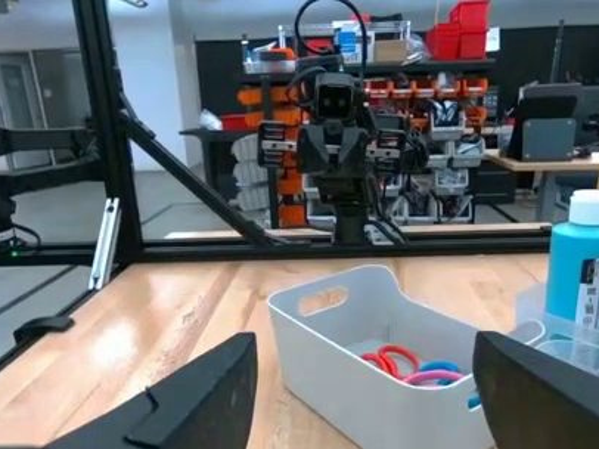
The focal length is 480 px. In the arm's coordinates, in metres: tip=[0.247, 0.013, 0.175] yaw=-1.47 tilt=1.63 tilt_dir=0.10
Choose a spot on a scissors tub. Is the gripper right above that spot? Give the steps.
Scissors tub: pixel (338, 392)
Going straight down, the gripper lands: below the picture
Error right in the picture ≈ -0.003 m
Error up in the picture ≈ 0.202 m
Picture right, in the arm's axes = (cos(yaw), sin(yaw)) = (cos(-1.47), sin(-1.47)) = (0.101, -0.995)
Picture up, in the arm's axes = (-sin(yaw), cos(yaw)) = (0.995, 0.101)
Move = error right × picture right + error up × picture up = -0.003 × (0.101, -0.995) + 0.202 × (0.995, 0.101) = (0.201, 0.023) m
Goal = tip + move = (0.247, 0.013) + (0.201, 0.023) = (0.448, 0.036) m
Length of the move = √(0.201² + 0.023²) = 0.202 m
Lined up (within 0.02 m)? 0.202 ≥ 0.02, so no
